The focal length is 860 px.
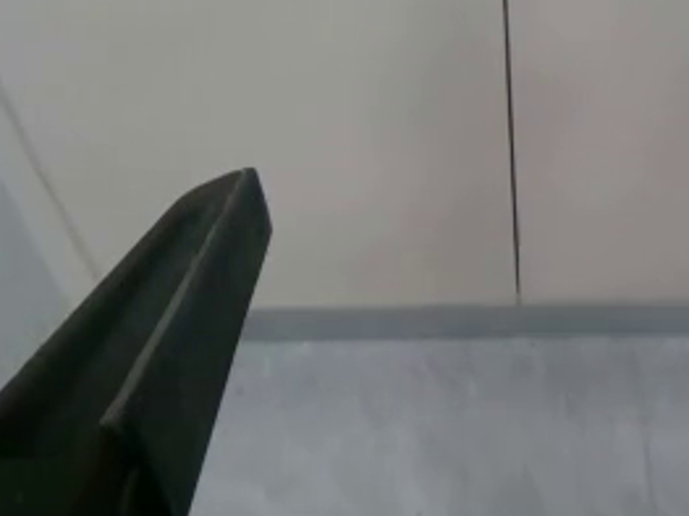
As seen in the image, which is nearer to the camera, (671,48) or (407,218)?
(671,48)

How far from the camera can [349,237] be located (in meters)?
0.838

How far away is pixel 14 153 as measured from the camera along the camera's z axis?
2.641ft

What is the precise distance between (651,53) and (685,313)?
389 mm

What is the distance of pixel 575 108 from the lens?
0.692m

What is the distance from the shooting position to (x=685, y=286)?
834 millimetres

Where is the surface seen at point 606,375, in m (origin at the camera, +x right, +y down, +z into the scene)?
(0.289, 0.132, 0.927)

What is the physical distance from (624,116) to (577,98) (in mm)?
45

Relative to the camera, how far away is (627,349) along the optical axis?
3.095 feet

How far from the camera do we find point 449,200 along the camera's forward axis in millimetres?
787

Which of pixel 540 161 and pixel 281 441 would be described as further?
pixel 281 441

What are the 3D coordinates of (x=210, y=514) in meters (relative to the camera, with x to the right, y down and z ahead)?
(-0.128, 0.256, 0.911)

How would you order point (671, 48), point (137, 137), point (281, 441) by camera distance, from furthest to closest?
point (281, 441)
point (137, 137)
point (671, 48)

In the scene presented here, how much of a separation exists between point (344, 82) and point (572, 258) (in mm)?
288

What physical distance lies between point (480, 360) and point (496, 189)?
0.270 meters

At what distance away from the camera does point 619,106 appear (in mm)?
683

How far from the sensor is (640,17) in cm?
62.2

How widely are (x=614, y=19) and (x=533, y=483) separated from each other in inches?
18.84

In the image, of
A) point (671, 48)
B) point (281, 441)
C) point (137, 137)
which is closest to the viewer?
point (671, 48)

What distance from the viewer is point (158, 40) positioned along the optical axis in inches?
27.66

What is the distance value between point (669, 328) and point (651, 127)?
13.15 inches

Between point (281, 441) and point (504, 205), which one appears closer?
point (504, 205)

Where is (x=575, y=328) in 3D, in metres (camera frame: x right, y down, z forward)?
(0.265, 0.083, 0.971)
